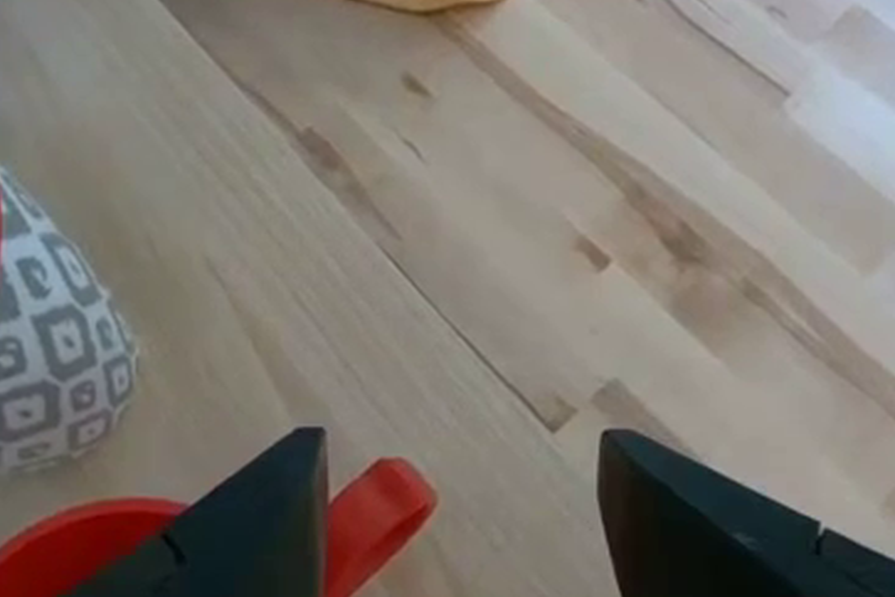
my fingertips and the red handle @ (373, 499): how far apart? Use centimeters.
7.1 cm
